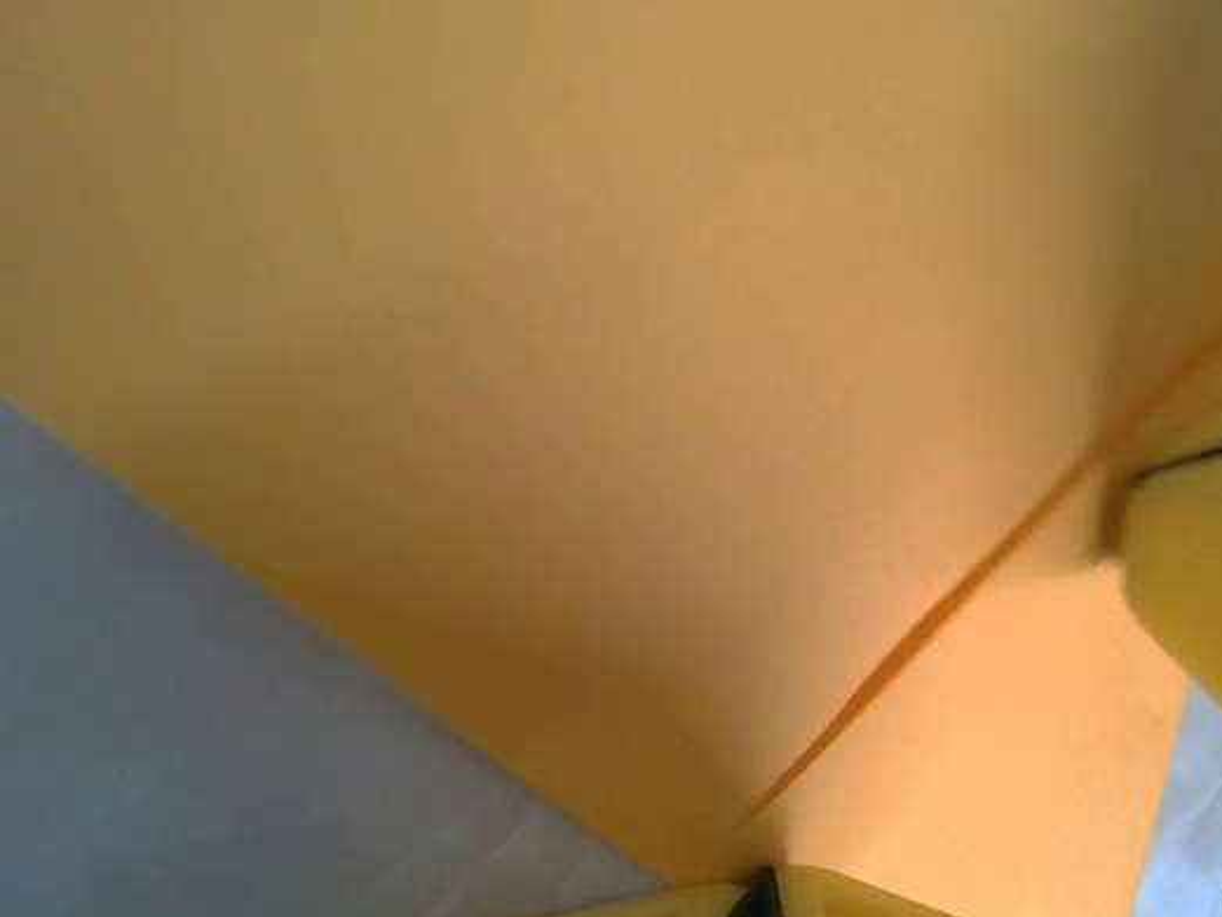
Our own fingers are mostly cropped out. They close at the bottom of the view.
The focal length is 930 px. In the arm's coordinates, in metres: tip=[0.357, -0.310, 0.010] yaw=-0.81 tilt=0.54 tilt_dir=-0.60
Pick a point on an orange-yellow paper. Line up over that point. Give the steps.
Orange-yellow paper: at (613, 352)
Spot straight below the gripper: (743, 907)
Error right in the picture ≈ -0.013 m
Error up in the picture ≈ 0.057 m
Picture right, in the arm's axes = (cos(yaw), sin(yaw)) = (cos(-0.81), sin(-0.81)) = (0.689, -0.724)
Picture up, in the arm's axes = (-sin(yaw), cos(yaw)) = (0.724, 0.689)
Move = error right × picture right + error up × picture up = -0.013 × (0.689, -0.724) + 0.057 × (0.724, 0.689) = (0.032, 0.049) m
New position = tip + move = (0.357, -0.310) + (0.032, 0.049) = (0.389, -0.261) m
Length of the move = √(0.032² + 0.049²) = 0.059 m
Lined up before moving (within 0.02 m)? 0.059 ≥ 0.02, so no
